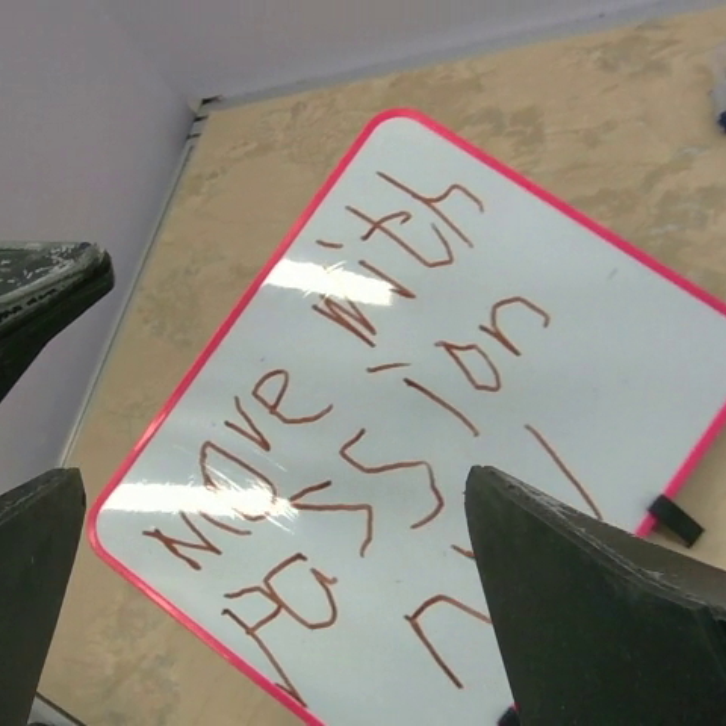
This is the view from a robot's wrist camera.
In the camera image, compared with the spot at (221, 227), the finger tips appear lower.
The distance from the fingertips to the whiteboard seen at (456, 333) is 28.3 centimeters.
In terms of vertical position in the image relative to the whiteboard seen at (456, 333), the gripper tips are further down.
